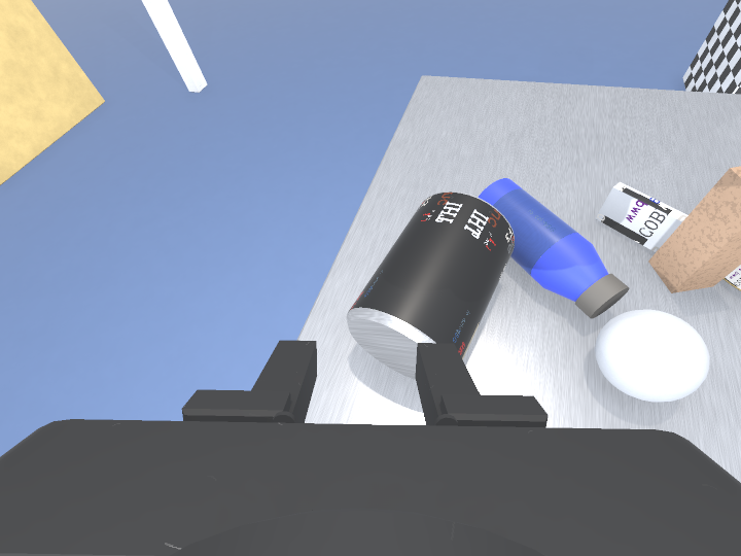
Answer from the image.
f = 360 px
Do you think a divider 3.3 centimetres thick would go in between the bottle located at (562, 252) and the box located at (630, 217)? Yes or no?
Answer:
Yes.
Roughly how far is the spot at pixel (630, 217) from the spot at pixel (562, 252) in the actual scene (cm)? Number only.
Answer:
8.8
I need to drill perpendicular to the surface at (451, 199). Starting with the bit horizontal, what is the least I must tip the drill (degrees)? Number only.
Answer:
76
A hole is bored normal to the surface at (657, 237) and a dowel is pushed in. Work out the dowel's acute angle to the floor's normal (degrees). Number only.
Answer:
90
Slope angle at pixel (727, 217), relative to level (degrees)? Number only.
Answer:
90
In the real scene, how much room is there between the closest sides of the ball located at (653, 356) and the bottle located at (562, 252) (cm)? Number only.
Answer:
1.0
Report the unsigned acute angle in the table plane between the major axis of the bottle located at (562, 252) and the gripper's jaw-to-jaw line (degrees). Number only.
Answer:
60
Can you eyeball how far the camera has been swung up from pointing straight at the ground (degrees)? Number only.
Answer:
35
